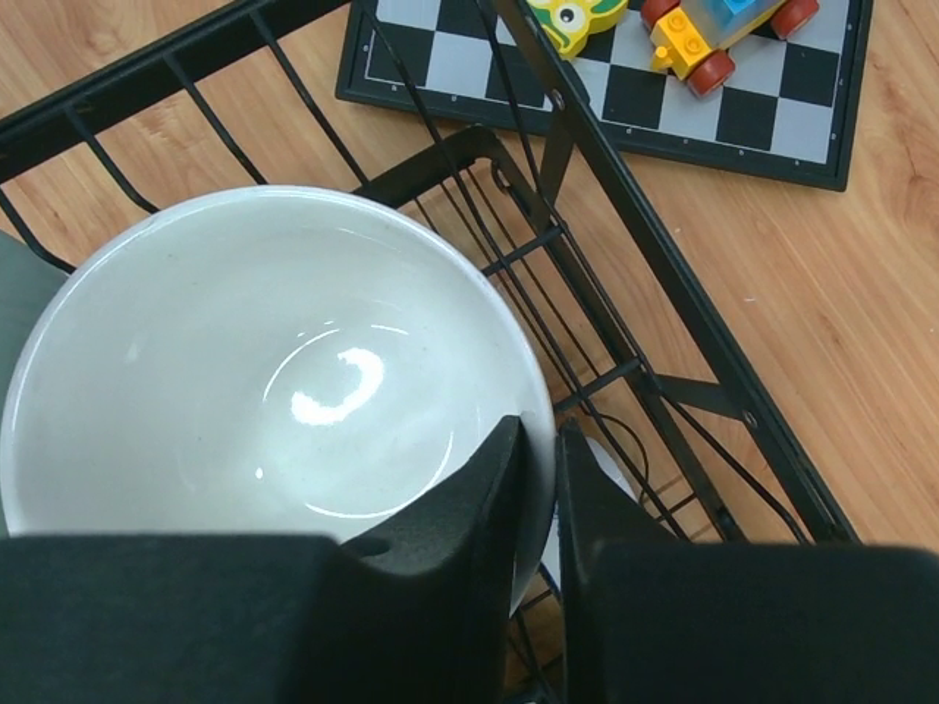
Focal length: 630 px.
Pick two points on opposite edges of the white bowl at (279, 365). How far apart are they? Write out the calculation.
True size ≈ 10.7 cm
Edge pixels: (28, 342), (550, 414)
Apparent size = √((550 − 28)² + (414 − 342)²) = 527 px
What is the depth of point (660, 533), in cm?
8.2
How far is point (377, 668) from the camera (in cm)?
4.4
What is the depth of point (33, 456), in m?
0.13
